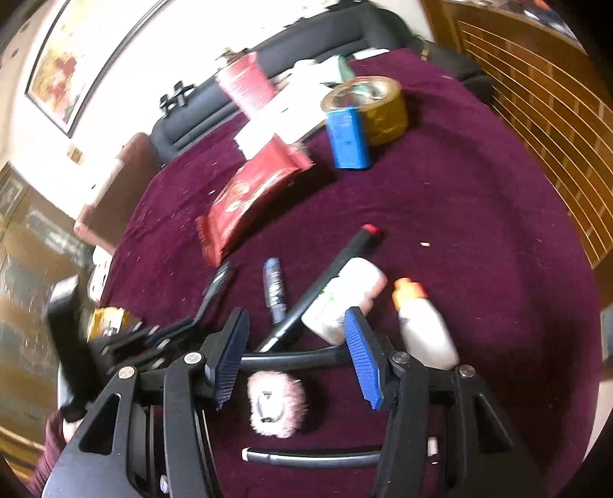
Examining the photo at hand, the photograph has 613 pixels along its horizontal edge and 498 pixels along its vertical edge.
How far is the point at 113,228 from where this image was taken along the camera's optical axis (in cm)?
119.7

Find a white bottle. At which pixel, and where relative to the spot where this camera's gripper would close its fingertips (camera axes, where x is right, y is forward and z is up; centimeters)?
(345, 298), offset (3.2, 2.2, 0.7)

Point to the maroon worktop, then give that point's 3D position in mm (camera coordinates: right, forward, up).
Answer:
[478,230], at (145, 144, 17)

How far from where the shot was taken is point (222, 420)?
6.90 inches

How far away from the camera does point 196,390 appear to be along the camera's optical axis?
0.063 meters

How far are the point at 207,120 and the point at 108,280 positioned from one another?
116.8 centimetres

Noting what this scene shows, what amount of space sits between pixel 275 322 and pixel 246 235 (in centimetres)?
12.1

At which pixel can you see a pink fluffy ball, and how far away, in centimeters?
(275, 406), 13.9 centimeters

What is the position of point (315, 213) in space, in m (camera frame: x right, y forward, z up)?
(0.022, 0.240, 0.040)

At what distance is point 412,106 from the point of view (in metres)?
0.236

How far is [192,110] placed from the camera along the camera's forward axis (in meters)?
1.195

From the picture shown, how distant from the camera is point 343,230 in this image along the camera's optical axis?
212 mm

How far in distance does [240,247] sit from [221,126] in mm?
467

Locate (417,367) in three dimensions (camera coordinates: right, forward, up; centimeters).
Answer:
(4.2, 6.7, -4.0)

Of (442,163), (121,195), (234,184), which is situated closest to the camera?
(442,163)

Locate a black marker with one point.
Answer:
(318, 288)

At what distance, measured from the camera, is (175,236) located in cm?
38.3

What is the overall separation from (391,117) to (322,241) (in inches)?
6.30

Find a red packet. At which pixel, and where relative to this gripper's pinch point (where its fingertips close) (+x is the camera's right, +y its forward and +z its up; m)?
[248, 199], offset (-0.051, 0.122, 0.094)

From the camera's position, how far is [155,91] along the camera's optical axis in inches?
47.34

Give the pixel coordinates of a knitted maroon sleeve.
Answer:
[47,456]

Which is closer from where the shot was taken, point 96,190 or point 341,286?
point 341,286

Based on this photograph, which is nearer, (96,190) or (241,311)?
(241,311)
